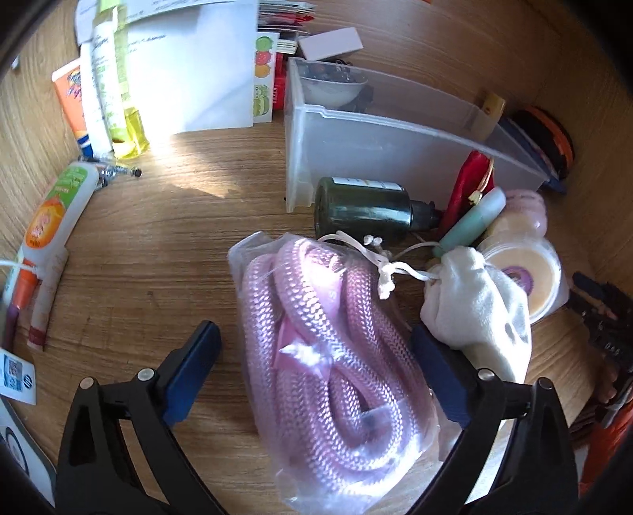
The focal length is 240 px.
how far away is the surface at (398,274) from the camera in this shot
151 mm.
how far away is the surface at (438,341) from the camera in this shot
88 mm.
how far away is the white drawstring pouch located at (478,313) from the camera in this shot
76 mm.
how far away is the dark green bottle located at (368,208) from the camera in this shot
131 mm.
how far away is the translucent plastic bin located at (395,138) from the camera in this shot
126 mm.
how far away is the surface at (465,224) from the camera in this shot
138 mm.
